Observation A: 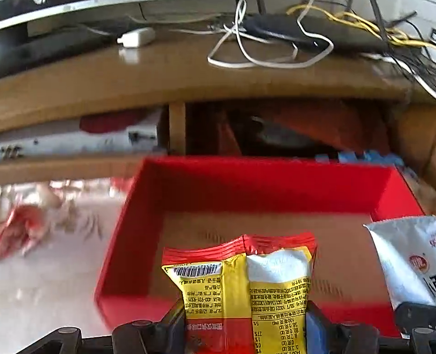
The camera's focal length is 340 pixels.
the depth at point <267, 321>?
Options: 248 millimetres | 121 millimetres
121 millimetres
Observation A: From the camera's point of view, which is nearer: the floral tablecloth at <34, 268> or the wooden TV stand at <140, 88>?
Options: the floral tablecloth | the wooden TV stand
the floral tablecloth
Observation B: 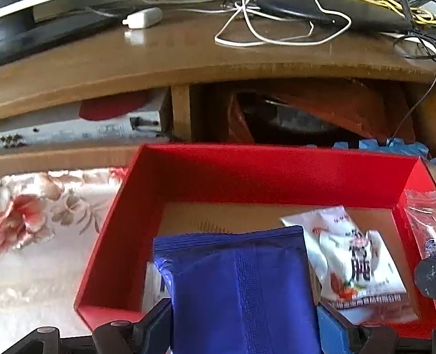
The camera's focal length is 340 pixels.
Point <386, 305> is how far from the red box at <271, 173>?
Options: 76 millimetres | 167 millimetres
167 millimetres
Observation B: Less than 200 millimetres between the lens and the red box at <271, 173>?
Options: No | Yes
No
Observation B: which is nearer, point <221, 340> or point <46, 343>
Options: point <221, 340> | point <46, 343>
point <46, 343>
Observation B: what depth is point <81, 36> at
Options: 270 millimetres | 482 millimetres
482 millimetres
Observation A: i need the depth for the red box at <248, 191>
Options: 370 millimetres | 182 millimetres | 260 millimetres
370 millimetres
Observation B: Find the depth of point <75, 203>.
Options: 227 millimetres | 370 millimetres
370 millimetres
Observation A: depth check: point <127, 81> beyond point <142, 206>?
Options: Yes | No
Yes
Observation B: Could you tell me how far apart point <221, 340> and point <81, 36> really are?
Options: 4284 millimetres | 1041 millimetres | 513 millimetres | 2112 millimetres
513 millimetres
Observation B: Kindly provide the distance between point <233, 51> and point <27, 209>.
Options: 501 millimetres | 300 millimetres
300 millimetres
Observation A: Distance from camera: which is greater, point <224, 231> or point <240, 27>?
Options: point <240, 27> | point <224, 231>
point <240, 27>
